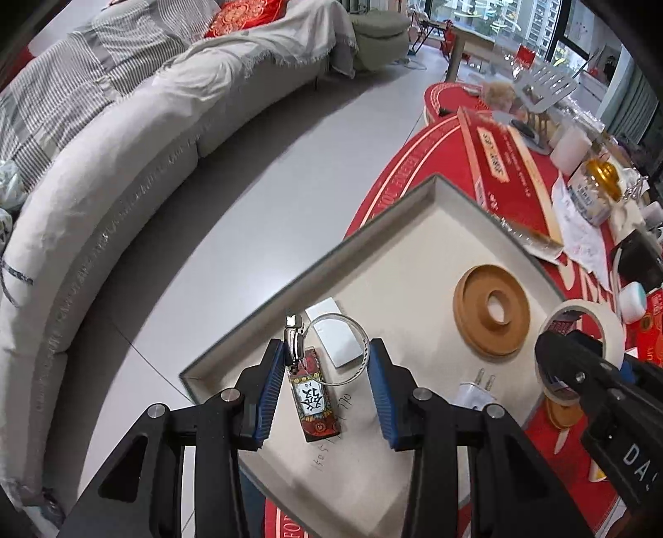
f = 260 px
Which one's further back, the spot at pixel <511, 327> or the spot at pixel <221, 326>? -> The spot at pixel <221, 326>.
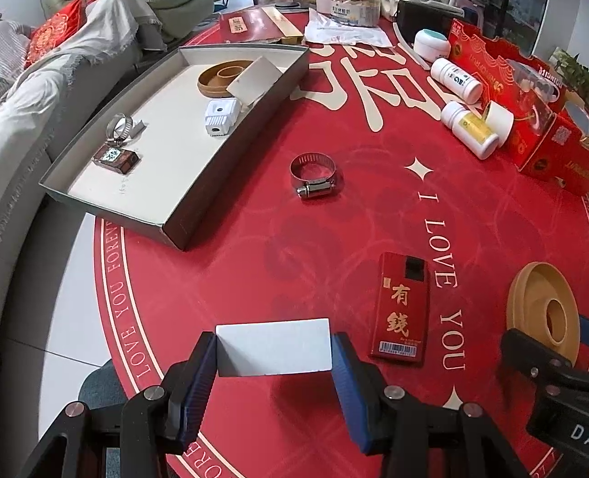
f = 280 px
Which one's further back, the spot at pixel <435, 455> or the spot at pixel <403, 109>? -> The spot at pixel <403, 109>.
